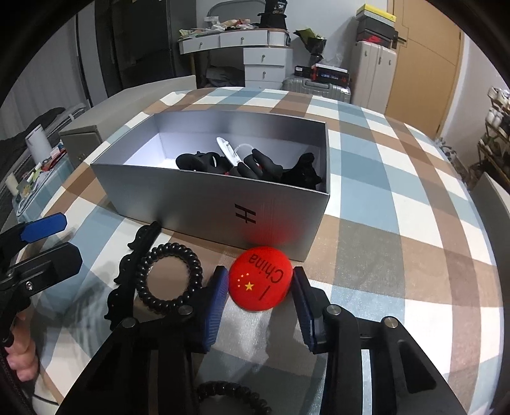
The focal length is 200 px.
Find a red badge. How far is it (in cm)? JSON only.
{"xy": [261, 274], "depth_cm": 11.3}
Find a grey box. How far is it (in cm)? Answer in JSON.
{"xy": [241, 212], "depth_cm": 10.9}
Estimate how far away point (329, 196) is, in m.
0.086
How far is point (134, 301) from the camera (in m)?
0.110
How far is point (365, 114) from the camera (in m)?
0.357
